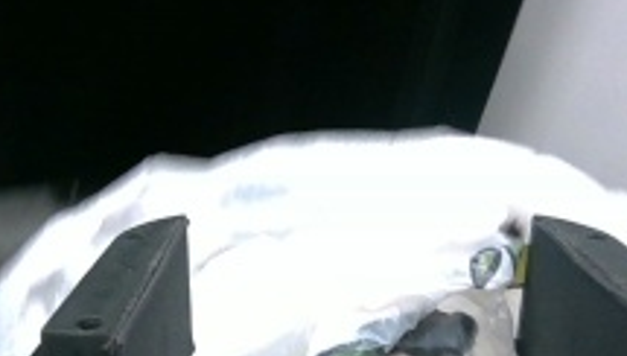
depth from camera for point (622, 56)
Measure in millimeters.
About 1548 millimeters
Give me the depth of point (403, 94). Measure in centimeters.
About 170.4 centimeters
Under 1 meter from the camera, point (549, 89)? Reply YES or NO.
NO
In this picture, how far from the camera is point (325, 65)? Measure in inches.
About 67.5 inches
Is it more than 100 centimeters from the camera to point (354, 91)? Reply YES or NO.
YES
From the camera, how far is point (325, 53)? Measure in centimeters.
About 169.6 centimeters
